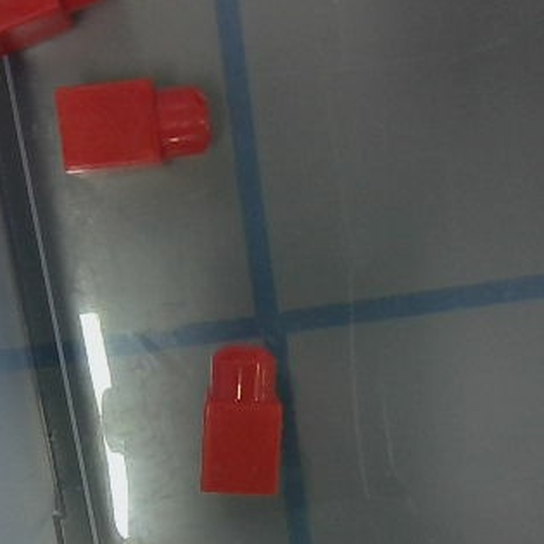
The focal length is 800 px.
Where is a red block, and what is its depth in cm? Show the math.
Position in the image: (242, 441)
Opposite edges: (239, 492), (246, 347)
Size in the image = sqrt((246 - 239)**2 + (492 - 347)**2) = 145 px
Physical size ~ 5.8 cm
Distance from the camera = focal length * physical size / size in the image = 800 * 5.8 / 145 = 32.0 cm
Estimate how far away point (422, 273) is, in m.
0.34
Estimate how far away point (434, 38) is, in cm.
32.5
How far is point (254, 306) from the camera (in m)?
0.34
